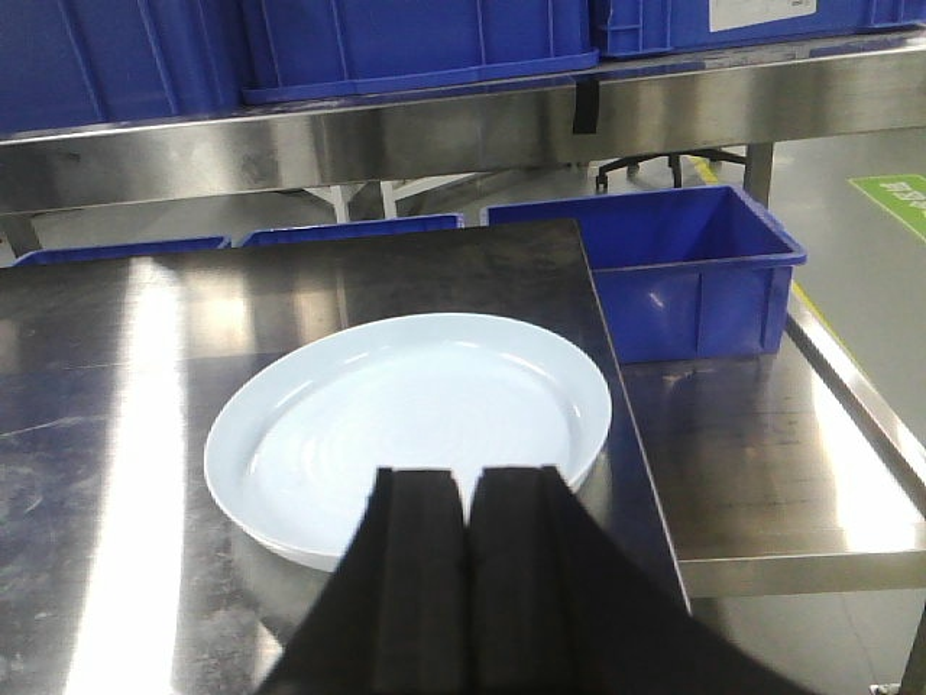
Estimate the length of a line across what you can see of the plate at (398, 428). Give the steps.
Actual size ~ 18.2 cm
Endpoints: (211, 492), (592, 363)
Size in pixels = sqrt((592 - 211)**2 + (492 - 363)**2) = 402 px
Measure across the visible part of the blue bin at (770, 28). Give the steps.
Actual size ~ 26.0 cm
Endpoints: (593, 28), (878, 28)
Size in pixels = 878 - 593 = 285 px
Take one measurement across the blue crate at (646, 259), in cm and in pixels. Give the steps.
Actual size ~ 27.1 cm
Endpoints: (641, 193), (654, 359)
Size in pixels = sqrt((654 - 641)**2 + (359 - 193)**2) = 167 px
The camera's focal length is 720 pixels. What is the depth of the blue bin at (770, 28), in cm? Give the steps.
Depth = focal length * actual size / size in pixels = 720 * 26.0 / 285 = 65.7 cm
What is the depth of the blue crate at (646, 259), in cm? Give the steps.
Depth = focal length * actual size / size in pixels = 720 * 27.1 / 167 = 116.8 cm
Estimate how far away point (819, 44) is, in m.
0.63
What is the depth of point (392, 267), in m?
0.54
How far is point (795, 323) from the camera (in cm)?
116.3
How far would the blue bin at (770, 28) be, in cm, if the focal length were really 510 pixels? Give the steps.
Depth = focal length * actual size / size in pixels = 510 * 26.0 / 285 = 46.5 cm
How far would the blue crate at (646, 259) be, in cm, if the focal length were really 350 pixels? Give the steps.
Depth = focal length * actual size / size in pixels = 350 * 27.1 / 167 = 56.8 cm
